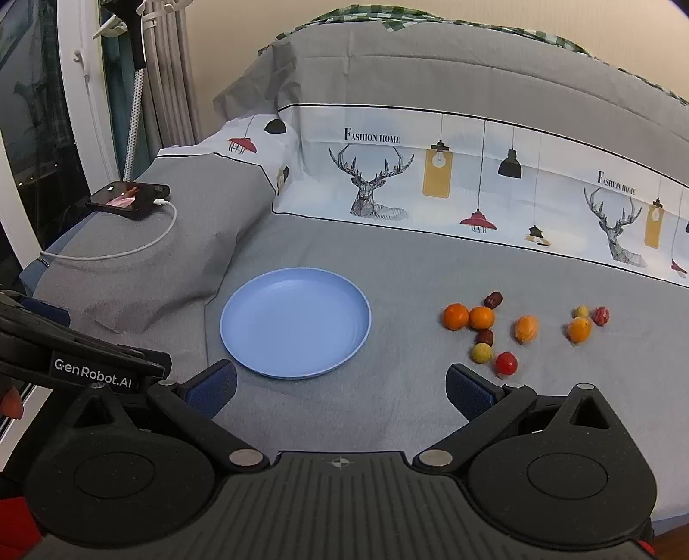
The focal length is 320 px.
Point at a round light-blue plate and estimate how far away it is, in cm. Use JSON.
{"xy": [293, 323], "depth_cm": 42.3}
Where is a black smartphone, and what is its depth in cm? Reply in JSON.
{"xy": [130, 199], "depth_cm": 37.6}
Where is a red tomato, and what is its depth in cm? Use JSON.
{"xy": [506, 362], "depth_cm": 34.7}
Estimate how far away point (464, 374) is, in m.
0.116
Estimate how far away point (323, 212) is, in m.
0.667
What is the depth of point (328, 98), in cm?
63.6
